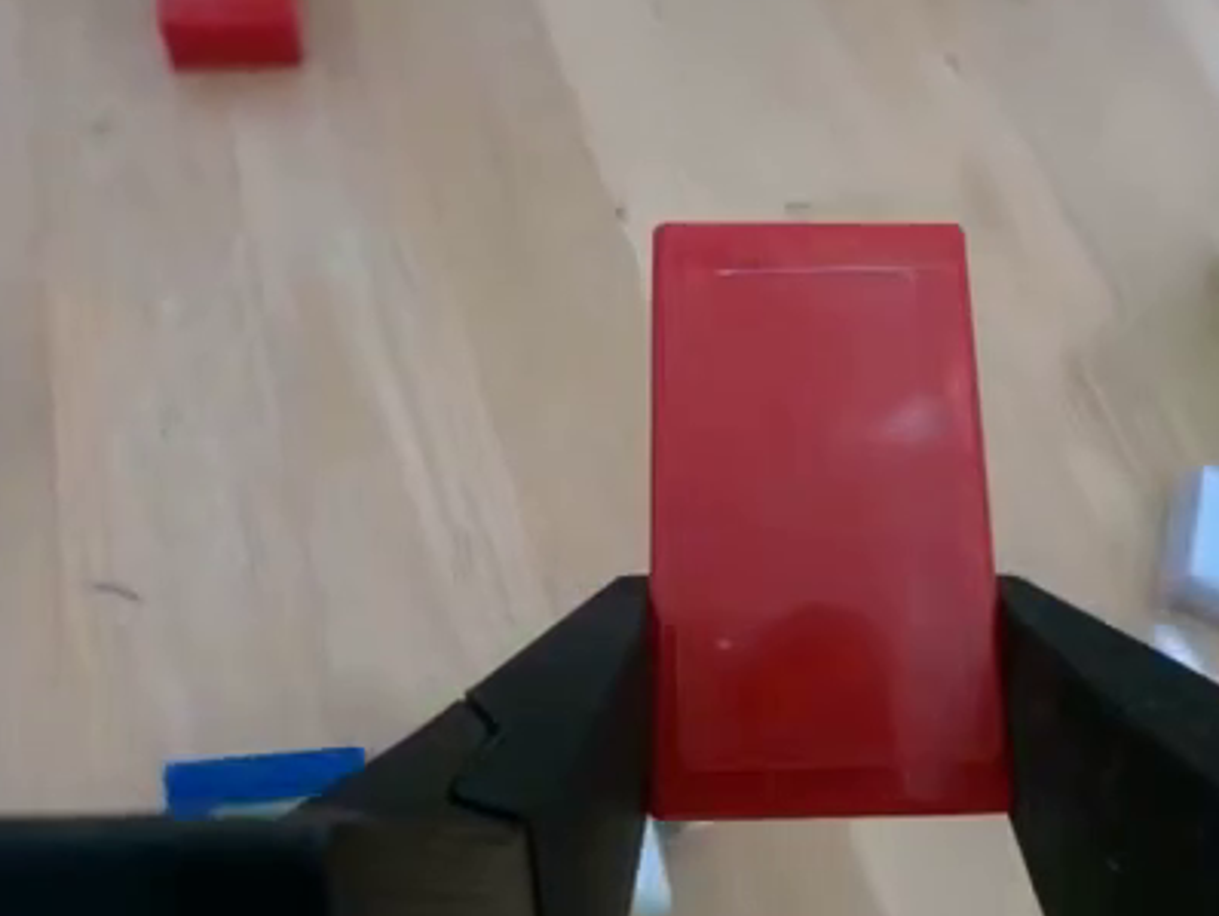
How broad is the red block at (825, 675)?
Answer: 34mm.
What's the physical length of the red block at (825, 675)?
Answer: 60mm.
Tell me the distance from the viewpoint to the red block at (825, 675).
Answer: 96mm.
